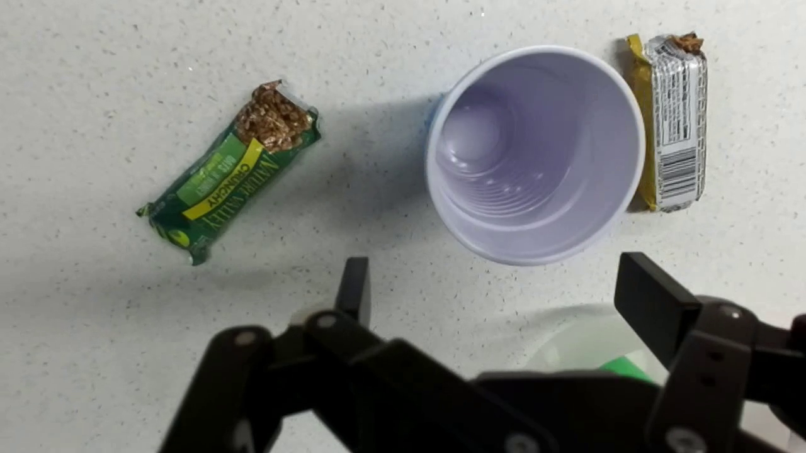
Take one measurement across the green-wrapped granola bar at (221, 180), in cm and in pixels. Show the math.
Physical span: about 11.9 cm
Edges: (167, 239), (297, 100)
Span in pixels = sqrt((297 - 167)^2 + (239 - 100)^2) = 190 px
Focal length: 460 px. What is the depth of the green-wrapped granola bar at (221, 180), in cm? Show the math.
Distance = focal length * physical span / span in pixels = 460 * 11.9 / 190 = 28.8 cm
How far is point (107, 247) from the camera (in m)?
0.30
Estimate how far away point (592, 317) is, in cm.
37.1
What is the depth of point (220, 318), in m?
0.33
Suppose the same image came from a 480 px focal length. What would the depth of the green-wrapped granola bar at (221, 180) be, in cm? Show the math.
Distance = focal length * physical span / span in pixels = 480 * 11.9 / 190 = 30.1 cm
